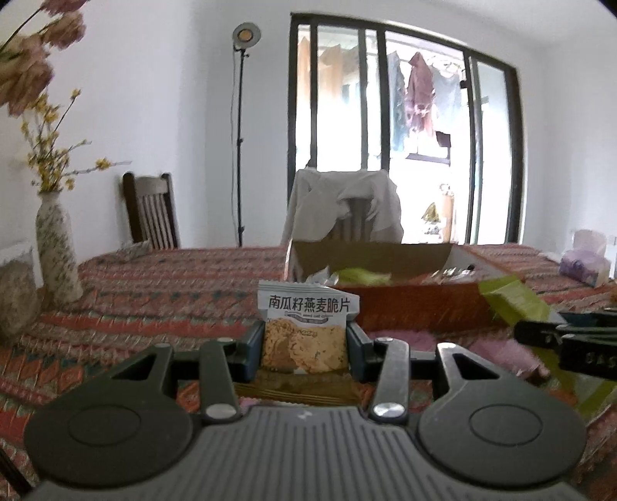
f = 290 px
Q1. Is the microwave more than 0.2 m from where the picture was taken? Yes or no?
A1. Microwave not visible.

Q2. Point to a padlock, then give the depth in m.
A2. Not in the image.

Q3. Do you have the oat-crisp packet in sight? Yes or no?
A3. Yes.

